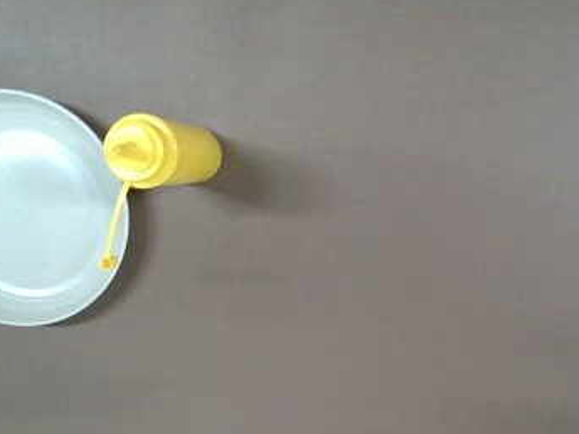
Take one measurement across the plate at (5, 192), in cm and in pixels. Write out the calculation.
Actual span ~ 19.6 cm
Opposite edges: (1, 321), (14, 91)
Span in the image = sqrt((14 - 1)**2 + (321 - 91)**2) = 230 px
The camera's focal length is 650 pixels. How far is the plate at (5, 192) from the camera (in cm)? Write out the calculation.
Distance = focal length * actual span / span in the image = 650 * 19.6 / 230 = 55.4 cm
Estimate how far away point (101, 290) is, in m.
0.55
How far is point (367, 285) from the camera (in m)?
0.57
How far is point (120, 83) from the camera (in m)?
0.54
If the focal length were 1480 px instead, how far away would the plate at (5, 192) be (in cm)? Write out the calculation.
Distance = focal length * actual span / span in the image = 1480 * 19.6 / 230 = 126.1 cm
